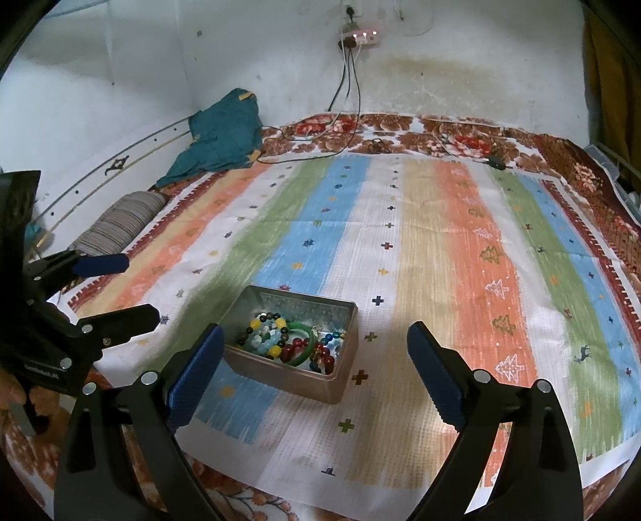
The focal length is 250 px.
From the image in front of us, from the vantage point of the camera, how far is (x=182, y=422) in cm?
6.1

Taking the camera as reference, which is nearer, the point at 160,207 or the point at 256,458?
the point at 256,458

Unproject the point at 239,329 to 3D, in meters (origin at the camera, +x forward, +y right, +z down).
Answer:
(0.285, -0.099, 0.083)

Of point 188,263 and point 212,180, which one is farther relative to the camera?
point 212,180

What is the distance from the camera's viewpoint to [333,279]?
0.370 meters

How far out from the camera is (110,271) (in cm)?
16.1

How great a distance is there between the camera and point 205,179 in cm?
82.5

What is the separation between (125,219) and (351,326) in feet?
2.550

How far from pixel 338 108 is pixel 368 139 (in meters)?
0.275

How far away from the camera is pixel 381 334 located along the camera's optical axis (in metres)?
0.285

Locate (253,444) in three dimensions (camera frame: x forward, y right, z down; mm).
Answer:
(189, -66, 181)

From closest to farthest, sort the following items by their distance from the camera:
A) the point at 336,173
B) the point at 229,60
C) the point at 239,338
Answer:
the point at 239,338, the point at 336,173, the point at 229,60

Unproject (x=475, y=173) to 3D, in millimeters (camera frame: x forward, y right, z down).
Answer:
(578, 450, -257)

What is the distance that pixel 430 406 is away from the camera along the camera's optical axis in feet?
0.660

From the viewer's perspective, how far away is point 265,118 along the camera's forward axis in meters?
1.071

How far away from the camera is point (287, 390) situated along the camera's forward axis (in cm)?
23.8

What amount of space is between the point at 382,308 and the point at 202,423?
0.264 m

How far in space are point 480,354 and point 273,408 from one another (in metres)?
0.245

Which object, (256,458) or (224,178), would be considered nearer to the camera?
(256,458)

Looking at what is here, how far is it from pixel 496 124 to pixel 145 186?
62.55 inches

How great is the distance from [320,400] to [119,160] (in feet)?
3.884

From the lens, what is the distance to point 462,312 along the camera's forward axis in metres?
0.286

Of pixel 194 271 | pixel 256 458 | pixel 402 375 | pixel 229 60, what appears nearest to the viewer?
pixel 256 458
